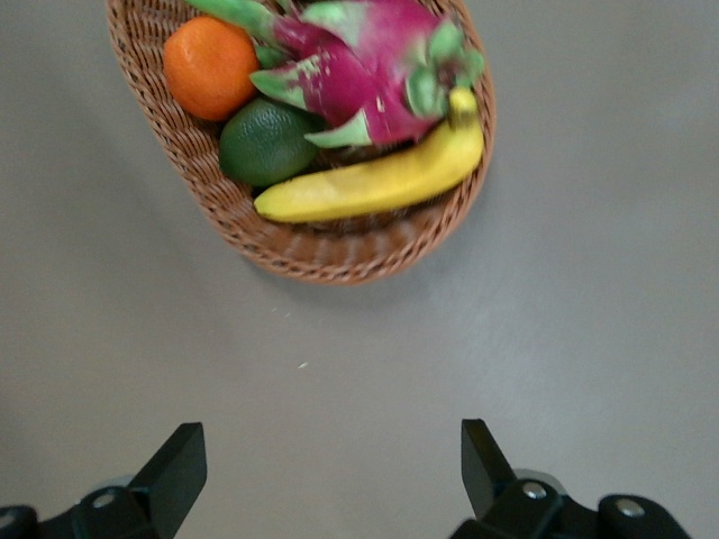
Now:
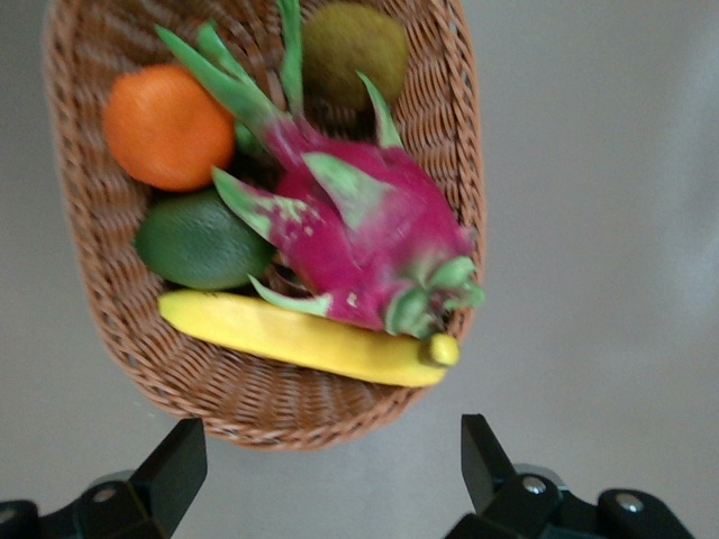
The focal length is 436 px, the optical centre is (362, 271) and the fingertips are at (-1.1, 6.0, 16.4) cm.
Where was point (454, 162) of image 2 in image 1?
out of view
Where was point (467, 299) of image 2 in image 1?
[471, 67]
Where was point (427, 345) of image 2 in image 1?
[450, 108]
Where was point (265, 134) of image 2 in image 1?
[273, 32]
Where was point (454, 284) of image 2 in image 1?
[449, 50]
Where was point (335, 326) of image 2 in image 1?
[387, 158]
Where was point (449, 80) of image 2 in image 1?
out of view
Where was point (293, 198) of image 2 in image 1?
[309, 56]
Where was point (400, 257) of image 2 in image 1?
[399, 49]
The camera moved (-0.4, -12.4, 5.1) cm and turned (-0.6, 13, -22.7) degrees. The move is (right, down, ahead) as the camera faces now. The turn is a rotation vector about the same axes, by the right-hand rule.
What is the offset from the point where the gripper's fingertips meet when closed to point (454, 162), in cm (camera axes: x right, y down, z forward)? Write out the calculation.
Same point in image 1: out of view, so can't triangulate
Depth ≈ 26.8 cm
Right of the camera = (x - centre x) · depth / focal length = (454 - 362) · 26.8 / 436 = 5.7 cm
Down from the camera = (y - centre y) · depth / focal length = (162 - 271) · 26.8 / 436 = -6.7 cm
Offset = (right, down, depth) - fingertips = (5.7, -6.7, 26.8) - (-1.1, 6.0, 16.4) = (6.8, -12.7, 10.4) cm
Is that point where the fingertips would close? no
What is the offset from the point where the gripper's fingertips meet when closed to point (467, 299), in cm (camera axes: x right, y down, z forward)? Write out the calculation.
Same point in image 1: (471, 67)
Lens distortion: small
Corrected for the turn = (471, 67) rotated by (0.6, -13, 22.7) degrees = (440, 108)
Parallax in y = 108 - 299 = -191 px
Pixels from centre = 108 - 271 = -163 px
Depth = (focal length · move down - pixels from centre · move ahead) / parallax = (436 · (-12.4) - (-163) · 5.1) / (-191) = (-5406.4 - (-831.3)) / (-191) = -4575.1 / (-191) = 24.0 cm
Right of the camera = (x - centre x) · depth / focal length = (467 - 362) · 24.0 / 436 = 5.8 cm
Down from the camera = (y - centre y) · depth / focal length = (299 - 271) · 24.0 / 436 = 1.5 cm
Offset = (right, down, depth) - fingertips = (5.8, 1.5, 24.0) - (-1.1, 6.0, 16.4) = (6.9, -4.5, 7.6) cm
Is that point where the fingertips would close? no
